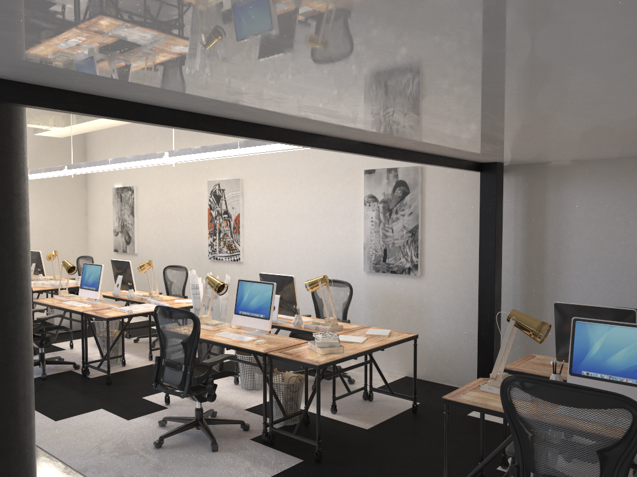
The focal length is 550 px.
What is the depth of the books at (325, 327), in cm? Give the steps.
Opposite edges: (303, 325), (343, 328)
Actual span ≈ 37.5 cm
Span in pixels = √((343 - 303)² + (328 - 325)²) = 40 px
Distance = focal length · actual span / span in pixels = 550 · 37.5 / 40 = 515.6 cm
